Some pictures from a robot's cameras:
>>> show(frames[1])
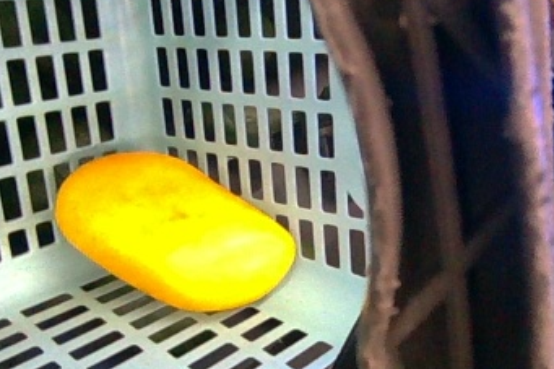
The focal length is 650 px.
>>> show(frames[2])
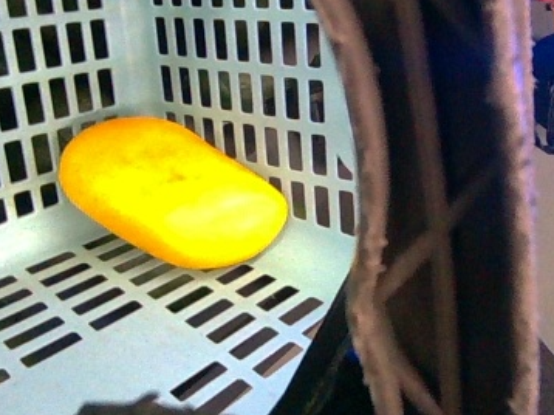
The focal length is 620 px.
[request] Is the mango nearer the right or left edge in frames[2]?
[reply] Left
